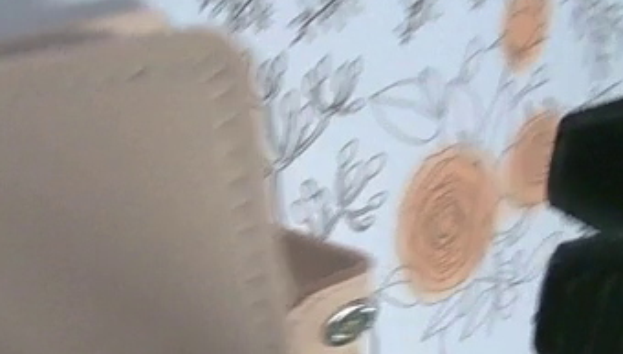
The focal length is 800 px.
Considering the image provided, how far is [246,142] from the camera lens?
7.9 centimetres

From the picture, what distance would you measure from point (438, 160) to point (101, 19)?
96 millimetres

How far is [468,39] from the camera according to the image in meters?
0.200

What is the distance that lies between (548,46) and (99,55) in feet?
0.567

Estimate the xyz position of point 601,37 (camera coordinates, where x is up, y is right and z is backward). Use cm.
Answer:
(4.0, 8.4, -24.2)

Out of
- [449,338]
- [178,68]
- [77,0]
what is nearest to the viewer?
[178,68]

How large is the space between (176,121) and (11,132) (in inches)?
0.63

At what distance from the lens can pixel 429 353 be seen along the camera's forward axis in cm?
21.0

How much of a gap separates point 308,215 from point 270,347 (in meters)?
0.088

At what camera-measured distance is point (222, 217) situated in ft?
0.262

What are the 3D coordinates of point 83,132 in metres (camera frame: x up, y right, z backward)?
(0.004, -0.022, -0.076)

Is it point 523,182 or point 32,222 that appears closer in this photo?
point 32,222

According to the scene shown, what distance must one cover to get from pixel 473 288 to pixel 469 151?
3.9 cm

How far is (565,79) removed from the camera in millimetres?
232

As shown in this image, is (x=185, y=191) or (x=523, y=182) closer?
(x=185, y=191)

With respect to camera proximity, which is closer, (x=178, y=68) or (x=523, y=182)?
(x=178, y=68)

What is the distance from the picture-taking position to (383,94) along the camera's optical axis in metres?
0.182

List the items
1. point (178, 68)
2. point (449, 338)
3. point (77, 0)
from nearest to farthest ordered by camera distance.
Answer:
point (178, 68), point (77, 0), point (449, 338)

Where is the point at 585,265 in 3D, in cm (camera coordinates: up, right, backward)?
(-1.0, 2.9, -8.7)

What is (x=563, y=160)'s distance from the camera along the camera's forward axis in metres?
0.118

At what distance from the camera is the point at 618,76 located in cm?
25.3

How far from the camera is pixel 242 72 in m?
0.077
